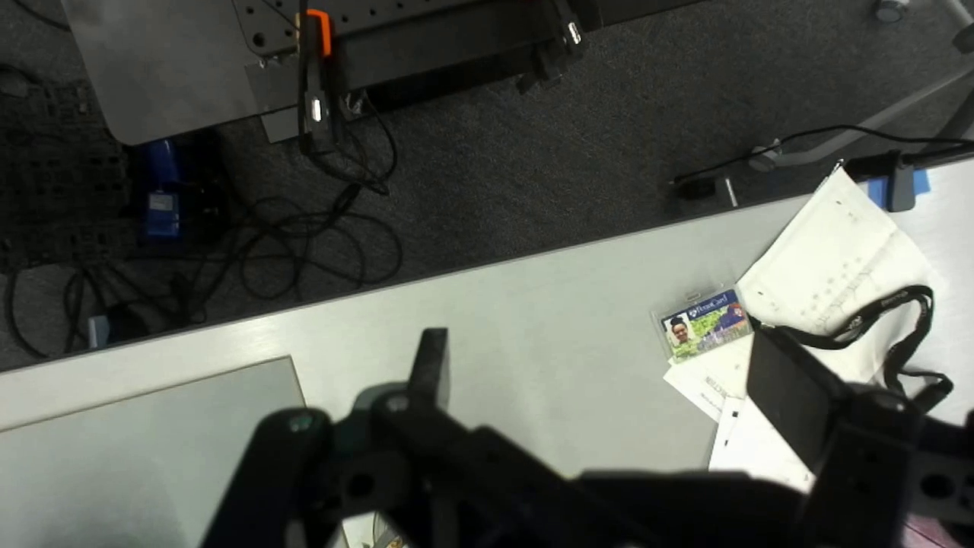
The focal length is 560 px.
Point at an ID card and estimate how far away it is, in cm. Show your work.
Position in the image: (706, 323)
Endpoints: (666, 341), (742, 310)
Span in pixels = √((742 - 666)² + (341 - 310)²) = 82 px
True span ≈ 8.7 cm
Distance from the camera = focal length × true span / span in pixels = 560 × 8.7 / 82 = 59.4 cm
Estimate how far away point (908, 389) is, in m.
0.656
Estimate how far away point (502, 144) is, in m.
1.222
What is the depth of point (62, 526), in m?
0.559
